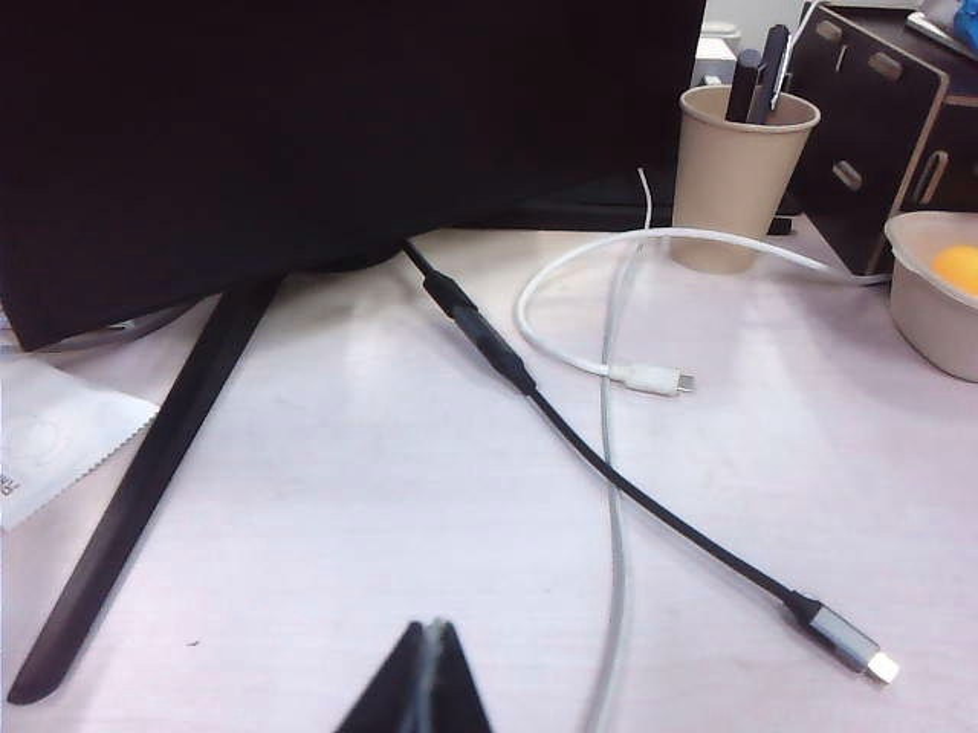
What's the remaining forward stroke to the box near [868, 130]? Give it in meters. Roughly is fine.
0.37 m.

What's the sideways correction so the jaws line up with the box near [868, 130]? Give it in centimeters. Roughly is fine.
Right 22 cm.

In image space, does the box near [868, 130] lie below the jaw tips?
No.

